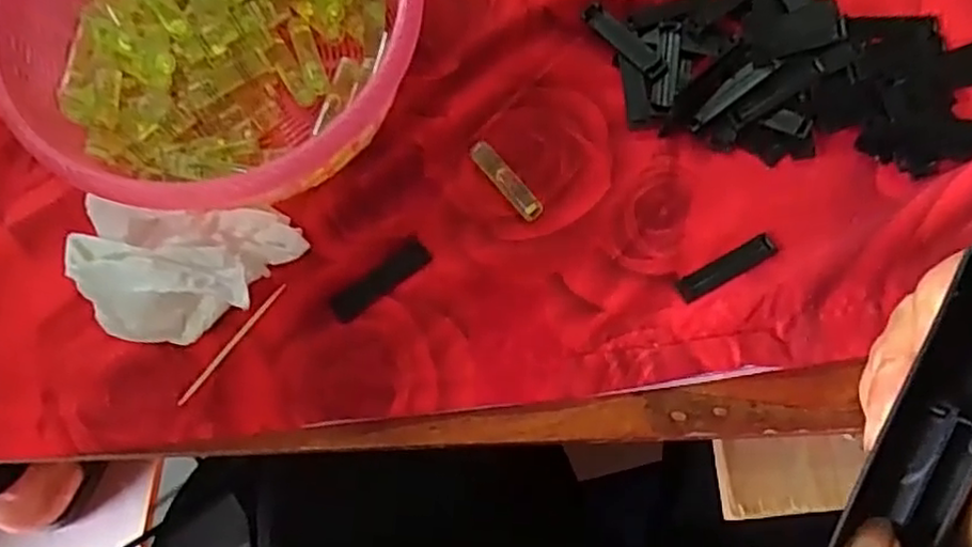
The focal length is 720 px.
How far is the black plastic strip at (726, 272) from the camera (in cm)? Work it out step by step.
Endpoints: (679, 294), (774, 241)
Actual size ≈ 4.6 cm
Size in pixels = sqrt((774 - 679)^2 + (294 - 241)^2) = 109 px
Depth = focal length * actual size / size in pixels = 720 * 4.6 / 109 = 30.4 cm
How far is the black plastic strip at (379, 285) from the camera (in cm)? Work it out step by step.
Endpoints: (334, 315), (424, 245)
Actual size ≈ 4.8 cm
Size in pixels = sqrt((424 - 334)^2 + (315 - 245)^2) = 114 px
Depth = focal length * actual size / size in pixels = 720 * 4.8 / 114 = 30.3 cm
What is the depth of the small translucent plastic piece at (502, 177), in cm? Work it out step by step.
Endpoints: (474, 144), (538, 217)
Actual size ≈ 4.2 cm
Size in pixels = sqrt((538 - 474)^2 + (217 - 144)^2) = 97 px
Depth = focal length * actual size / size in pixels = 720 * 4.2 / 97 = 31.2 cm
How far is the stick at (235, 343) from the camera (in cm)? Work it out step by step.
Endpoints: (284, 284), (178, 405)
Actual size ≈ 6.6 cm
Size in pixels = sqrt((284 - 178)^2 + (405 - 284)^2) = 161 px
Depth = focal length * actual size / size in pixels = 720 * 6.6 / 161 = 29.5 cm
